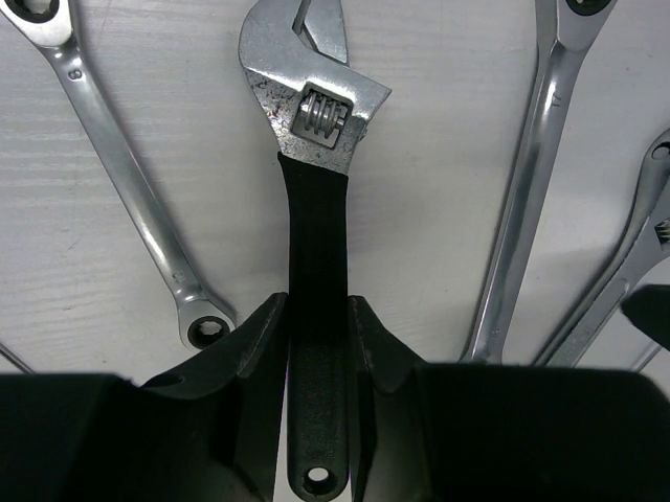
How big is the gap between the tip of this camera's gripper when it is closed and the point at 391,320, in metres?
0.055

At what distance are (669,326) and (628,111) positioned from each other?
0.104 meters

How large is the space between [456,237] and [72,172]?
0.151 meters

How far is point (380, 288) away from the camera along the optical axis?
0.597 ft

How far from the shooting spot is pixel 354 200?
0.535 feet

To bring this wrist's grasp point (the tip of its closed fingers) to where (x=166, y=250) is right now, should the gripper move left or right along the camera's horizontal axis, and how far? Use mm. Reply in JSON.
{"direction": "left", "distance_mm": 54}

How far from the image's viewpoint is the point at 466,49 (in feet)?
0.500

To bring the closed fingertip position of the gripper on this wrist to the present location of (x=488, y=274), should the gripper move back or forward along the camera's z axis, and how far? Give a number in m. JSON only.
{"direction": "forward", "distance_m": 0.046}

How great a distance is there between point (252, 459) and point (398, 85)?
131 millimetres

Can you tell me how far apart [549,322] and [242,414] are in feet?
0.657

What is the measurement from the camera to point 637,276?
0.215m

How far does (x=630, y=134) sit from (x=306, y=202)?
6.38 inches

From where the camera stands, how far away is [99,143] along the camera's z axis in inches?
5.07

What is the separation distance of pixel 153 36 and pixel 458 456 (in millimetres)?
140

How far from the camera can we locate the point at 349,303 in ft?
0.444

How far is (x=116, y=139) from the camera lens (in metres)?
0.130

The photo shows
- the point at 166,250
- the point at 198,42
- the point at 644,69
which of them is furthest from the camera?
the point at 644,69

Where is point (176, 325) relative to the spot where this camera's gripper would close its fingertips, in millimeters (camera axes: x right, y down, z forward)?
(-56, 10, 13)

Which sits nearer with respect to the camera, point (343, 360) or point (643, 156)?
point (343, 360)

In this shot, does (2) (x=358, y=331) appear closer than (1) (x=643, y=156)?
Yes

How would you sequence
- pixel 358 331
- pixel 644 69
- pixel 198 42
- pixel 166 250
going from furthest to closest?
pixel 644 69 > pixel 166 250 > pixel 198 42 > pixel 358 331

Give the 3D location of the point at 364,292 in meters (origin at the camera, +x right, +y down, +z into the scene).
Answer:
(0.015, 0.015, 0.181)

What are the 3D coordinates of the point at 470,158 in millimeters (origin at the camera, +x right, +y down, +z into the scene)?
(58, -41, 170)

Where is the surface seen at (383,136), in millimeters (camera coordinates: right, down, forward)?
(20, -46, 157)

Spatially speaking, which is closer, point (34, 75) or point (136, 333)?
point (34, 75)

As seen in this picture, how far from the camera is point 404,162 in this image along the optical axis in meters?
0.163

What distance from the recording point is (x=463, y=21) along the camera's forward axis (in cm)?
14.8
